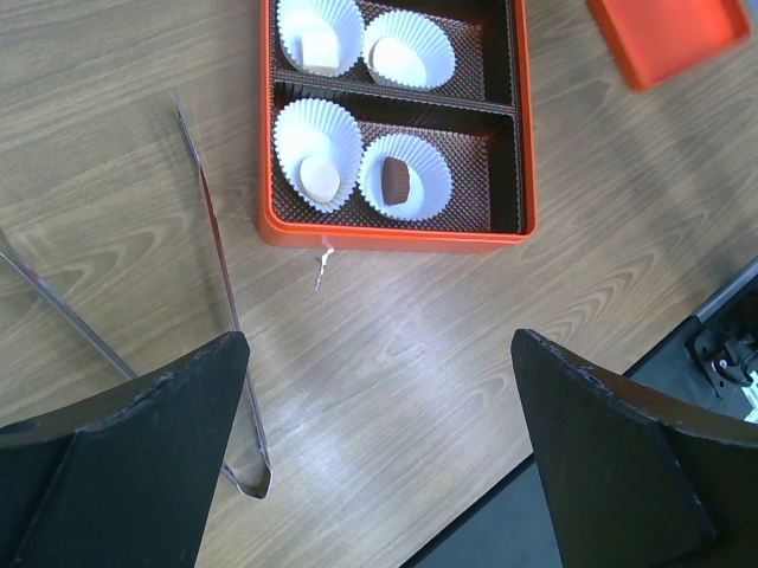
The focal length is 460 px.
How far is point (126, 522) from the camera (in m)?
0.082
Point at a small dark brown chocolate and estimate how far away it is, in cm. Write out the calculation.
Pixel: (396, 178)
Endpoints: (395, 159), (395, 204)
Size in pixels = 204 - 159 = 45 px
Actual size: about 3.4 cm
Depth = focal length * actual size / size in pixels = 460 * 3.4 / 45 = 34.8 cm
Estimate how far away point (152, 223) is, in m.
0.315
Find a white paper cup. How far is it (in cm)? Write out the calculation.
Pixel: (430, 194)
Endpoints: (405, 135), (405, 220)
Size in pixels = 220 - 135 = 85 px
Actual size: about 6.6 cm
Depth = focal length * actual size / size in pixels = 460 * 6.6 / 85 = 35.7 cm
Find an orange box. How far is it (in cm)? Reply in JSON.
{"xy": [475, 117], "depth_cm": 36.6}
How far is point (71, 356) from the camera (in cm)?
29.2
